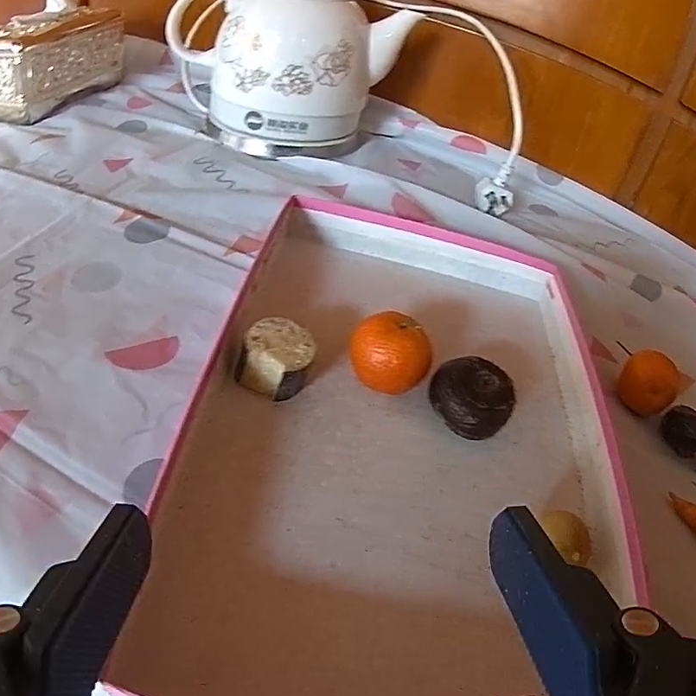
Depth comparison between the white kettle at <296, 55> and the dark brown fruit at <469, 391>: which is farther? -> The white kettle
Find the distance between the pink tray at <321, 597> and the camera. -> 18.2 centimetres
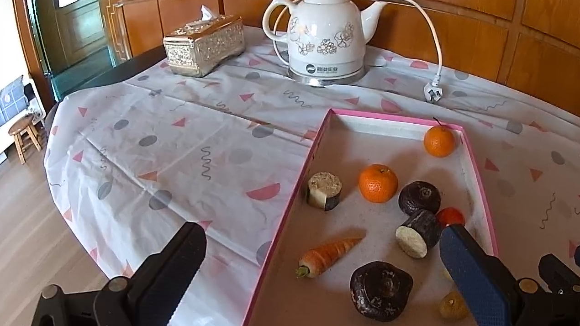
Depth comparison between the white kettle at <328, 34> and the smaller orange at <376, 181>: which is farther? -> The white kettle
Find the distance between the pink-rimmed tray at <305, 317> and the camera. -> 18.6 centimetres
